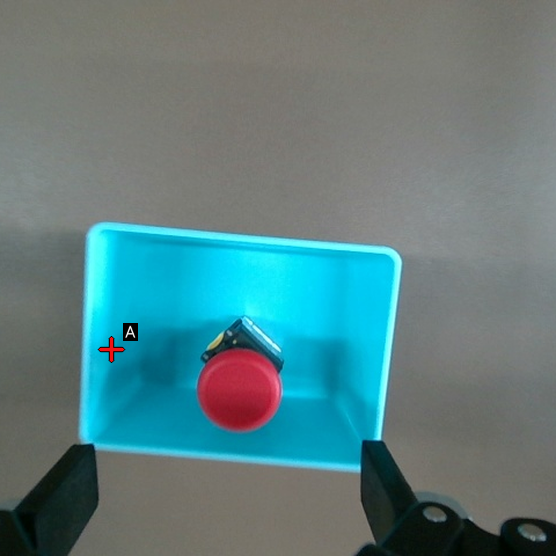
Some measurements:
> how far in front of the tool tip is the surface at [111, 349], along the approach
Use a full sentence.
The gripper's remaining advance to be level with the surface at [111, 349] is 7.3 centimetres.
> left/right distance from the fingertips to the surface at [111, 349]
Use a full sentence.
The left/right gap between the gripper fingers and the surface at [111, 349] measures 6.7 centimetres left.
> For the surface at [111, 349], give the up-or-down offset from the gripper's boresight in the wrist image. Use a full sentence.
The tool-frame vertical offset from the gripper line to the surface at [111, 349] comes out to 2.1 centimetres up.
